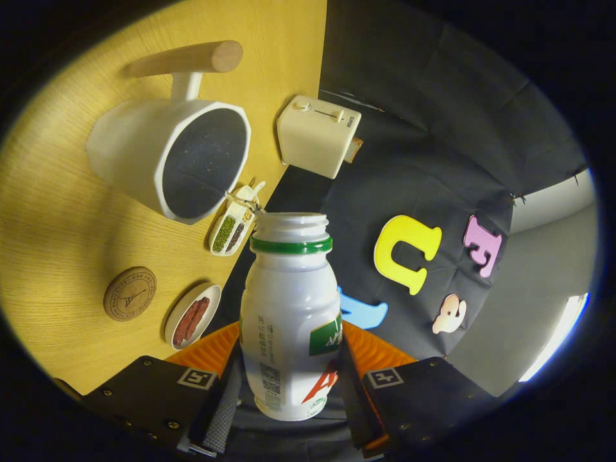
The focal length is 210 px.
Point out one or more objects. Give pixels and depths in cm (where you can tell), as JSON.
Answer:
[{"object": "toaster", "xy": [317, 134], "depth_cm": 37.8}, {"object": "coaster", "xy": [130, 293], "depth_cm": 17.8}, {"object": "bottle", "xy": [289, 314], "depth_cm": 8.0}, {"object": "cup", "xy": [170, 157]}]

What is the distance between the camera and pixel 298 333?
8.0cm

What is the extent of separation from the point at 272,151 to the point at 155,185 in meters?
0.461

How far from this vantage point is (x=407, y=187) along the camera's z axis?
0.803 metres

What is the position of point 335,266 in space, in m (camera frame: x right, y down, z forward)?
(0.105, 0.151, 0.769)

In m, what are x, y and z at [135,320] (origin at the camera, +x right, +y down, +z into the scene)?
(-0.252, 0.150, 0.204)

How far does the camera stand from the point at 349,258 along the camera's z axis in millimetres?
774

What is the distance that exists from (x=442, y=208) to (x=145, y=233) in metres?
1.019

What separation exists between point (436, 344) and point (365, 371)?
114.4 centimetres

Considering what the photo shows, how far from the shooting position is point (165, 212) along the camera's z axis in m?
0.087

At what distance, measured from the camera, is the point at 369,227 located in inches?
30.88

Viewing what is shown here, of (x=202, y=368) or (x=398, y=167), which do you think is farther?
(x=398, y=167)

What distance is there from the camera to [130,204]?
15.4cm

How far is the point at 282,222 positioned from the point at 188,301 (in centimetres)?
34.3

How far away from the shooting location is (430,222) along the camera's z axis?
80.4 cm

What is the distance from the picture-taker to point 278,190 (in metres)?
0.769

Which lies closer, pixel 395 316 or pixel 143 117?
pixel 143 117

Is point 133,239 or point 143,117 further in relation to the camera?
point 133,239
